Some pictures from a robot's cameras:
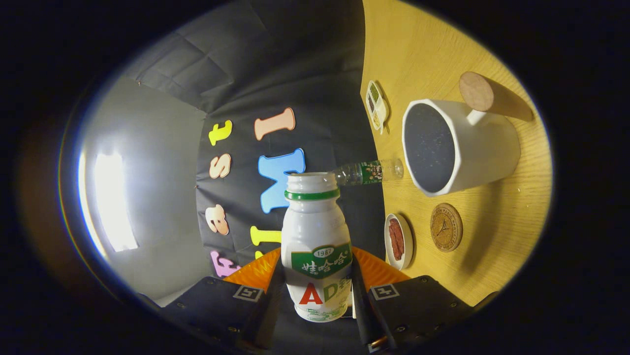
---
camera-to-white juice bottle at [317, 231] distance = 9.5 centimetres
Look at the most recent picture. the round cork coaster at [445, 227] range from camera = 19.9 centimetres
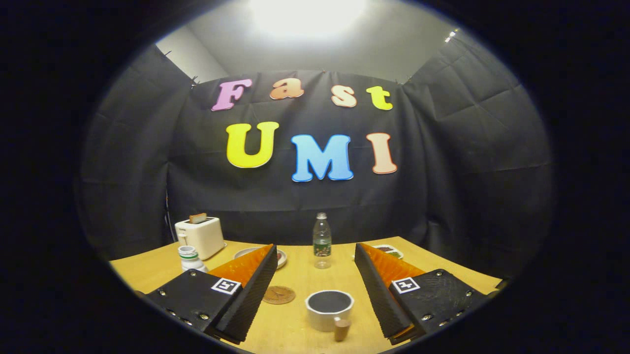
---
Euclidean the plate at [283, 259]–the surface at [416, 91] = 144.5 centimetres
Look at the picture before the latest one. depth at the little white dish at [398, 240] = 42.1 centimetres
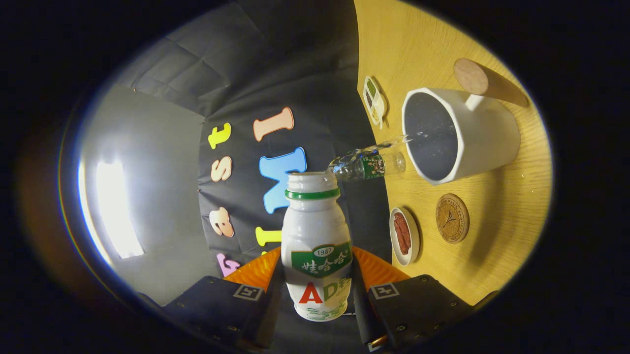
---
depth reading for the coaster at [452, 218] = 19.1 centimetres
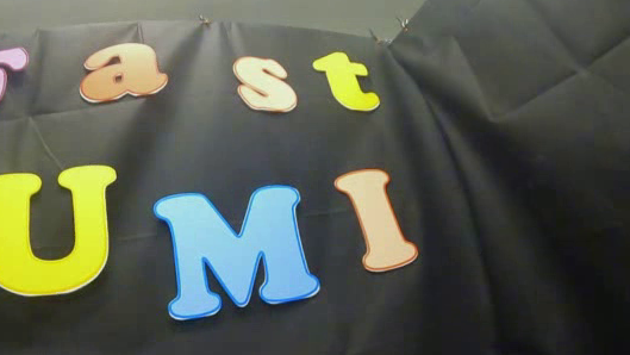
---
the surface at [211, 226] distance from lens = 79.2 centimetres
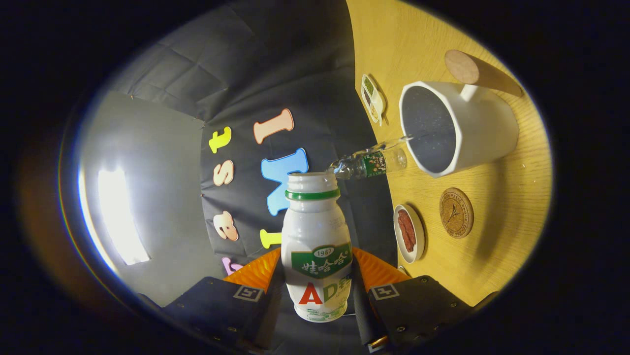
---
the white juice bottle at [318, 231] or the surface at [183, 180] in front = the white juice bottle at [318, 231]
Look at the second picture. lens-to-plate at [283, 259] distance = 52.7 centimetres
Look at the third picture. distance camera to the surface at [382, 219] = 70.0 centimetres
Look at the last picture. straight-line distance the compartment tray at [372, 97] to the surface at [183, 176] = 147.5 centimetres
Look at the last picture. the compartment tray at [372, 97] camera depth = 47.6 centimetres
